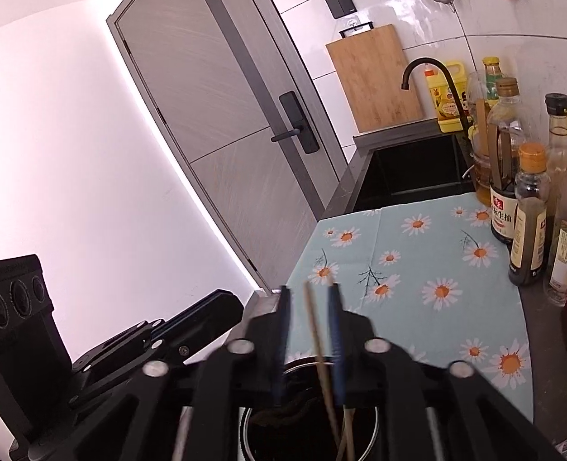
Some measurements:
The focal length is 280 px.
Taking the surface at (433, 108) as the reference, the surface at (226, 207) is farther away by 79.5 cm.
Relative to the camera, the surface at (526, 329) sits at a depth of 22.7 cm.
For the surface at (396, 3) versus the surface at (281, 277), closer to the camera is the surface at (396, 3).
The depth of the surface at (514, 159) is 27.5 cm.
Seen from the camera, the surface at (201, 89) lies at a depth of 116.6 cm.
